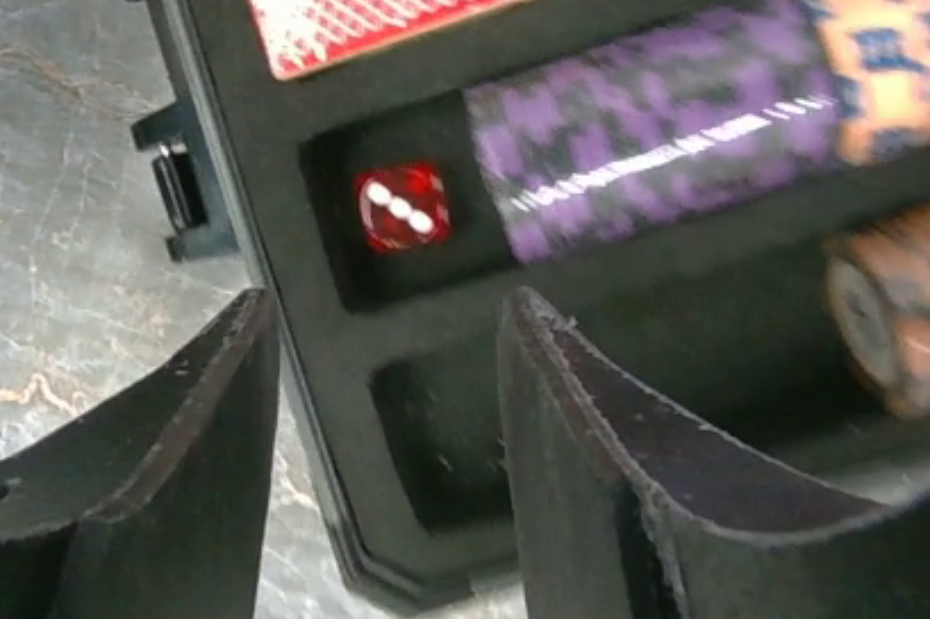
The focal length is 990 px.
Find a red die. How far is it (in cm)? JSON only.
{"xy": [399, 192], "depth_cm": 21.6}
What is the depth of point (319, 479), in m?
0.21
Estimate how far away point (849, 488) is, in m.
0.20
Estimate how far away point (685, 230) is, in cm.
20.1
